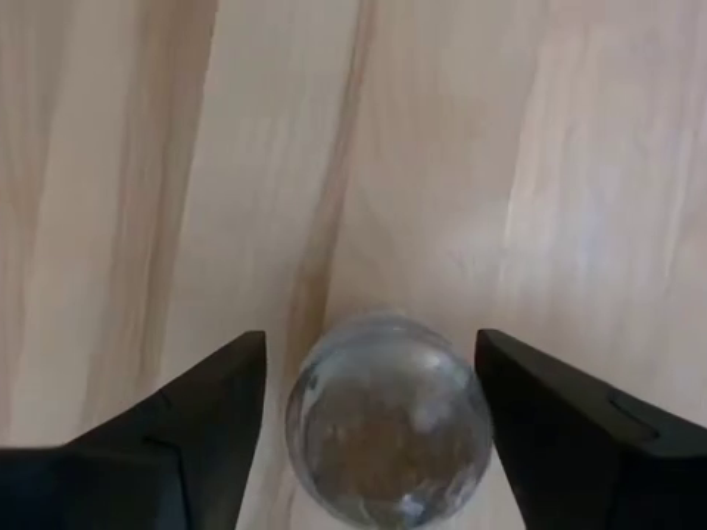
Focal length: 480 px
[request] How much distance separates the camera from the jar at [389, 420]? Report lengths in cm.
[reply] 8.8 cm
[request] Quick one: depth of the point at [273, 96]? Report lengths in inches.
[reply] 5.4 in
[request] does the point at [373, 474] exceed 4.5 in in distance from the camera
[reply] no
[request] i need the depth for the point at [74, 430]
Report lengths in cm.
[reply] 14.2 cm
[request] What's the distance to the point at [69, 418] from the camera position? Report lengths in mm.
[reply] 142 mm
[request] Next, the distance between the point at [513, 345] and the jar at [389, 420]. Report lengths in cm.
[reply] 3.0 cm
